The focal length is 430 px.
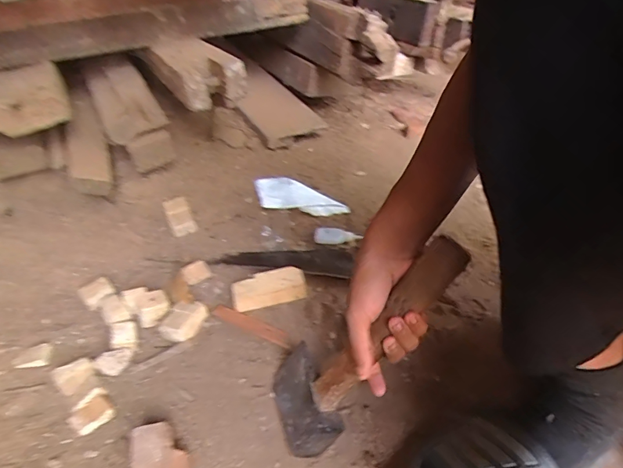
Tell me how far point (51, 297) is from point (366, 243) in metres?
0.495

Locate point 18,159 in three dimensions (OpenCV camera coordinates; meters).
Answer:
(-0.509, -0.129, 0.745)

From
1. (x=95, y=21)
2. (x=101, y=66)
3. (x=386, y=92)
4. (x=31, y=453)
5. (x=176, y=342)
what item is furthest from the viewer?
(x=386, y=92)

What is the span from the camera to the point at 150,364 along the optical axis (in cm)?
54.5

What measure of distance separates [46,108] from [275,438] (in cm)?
59.7

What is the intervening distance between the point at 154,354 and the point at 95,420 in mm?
103

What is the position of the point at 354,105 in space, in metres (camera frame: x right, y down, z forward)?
(0.111, -0.333, 1.114)

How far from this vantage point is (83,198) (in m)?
0.726

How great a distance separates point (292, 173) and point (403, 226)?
53.1 centimetres

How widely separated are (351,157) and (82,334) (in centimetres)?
64.0

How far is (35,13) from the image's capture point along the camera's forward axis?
643mm

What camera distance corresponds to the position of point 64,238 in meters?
0.695

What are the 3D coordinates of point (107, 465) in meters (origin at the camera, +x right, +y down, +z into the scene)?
(-0.214, 0.242, 0.447)

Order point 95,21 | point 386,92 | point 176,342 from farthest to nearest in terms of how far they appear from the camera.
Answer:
1. point 386,92
2. point 95,21
3. point 176,342

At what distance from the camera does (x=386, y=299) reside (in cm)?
39.6

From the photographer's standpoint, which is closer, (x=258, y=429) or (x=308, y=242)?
(x=258, y=429)

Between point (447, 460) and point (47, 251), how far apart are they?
0.641 m

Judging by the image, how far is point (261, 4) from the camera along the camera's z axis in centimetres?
86.5

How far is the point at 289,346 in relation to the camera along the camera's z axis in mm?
570

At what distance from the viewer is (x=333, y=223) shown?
80.6cm

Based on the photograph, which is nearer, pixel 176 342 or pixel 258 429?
pixel 258 429

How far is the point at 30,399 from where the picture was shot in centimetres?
51.1

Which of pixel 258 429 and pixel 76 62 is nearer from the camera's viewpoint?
pixel 258 429
